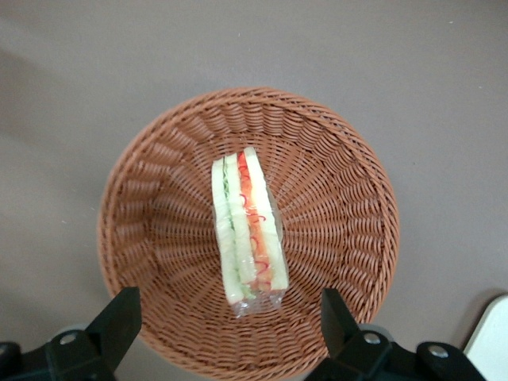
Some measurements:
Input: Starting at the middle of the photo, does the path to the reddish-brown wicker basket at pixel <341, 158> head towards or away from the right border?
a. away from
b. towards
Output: b.
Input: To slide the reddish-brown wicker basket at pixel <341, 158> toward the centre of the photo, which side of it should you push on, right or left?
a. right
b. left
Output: a.
